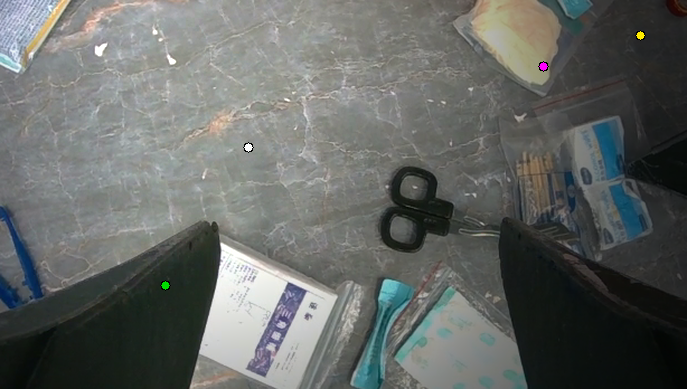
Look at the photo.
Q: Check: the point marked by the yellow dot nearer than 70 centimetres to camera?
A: yep
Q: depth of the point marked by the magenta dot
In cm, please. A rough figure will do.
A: about 38 centimetres
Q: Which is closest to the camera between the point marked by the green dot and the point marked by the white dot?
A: the point marked by the green dot
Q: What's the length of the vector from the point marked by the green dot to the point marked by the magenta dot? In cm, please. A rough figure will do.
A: about 36 centimetres
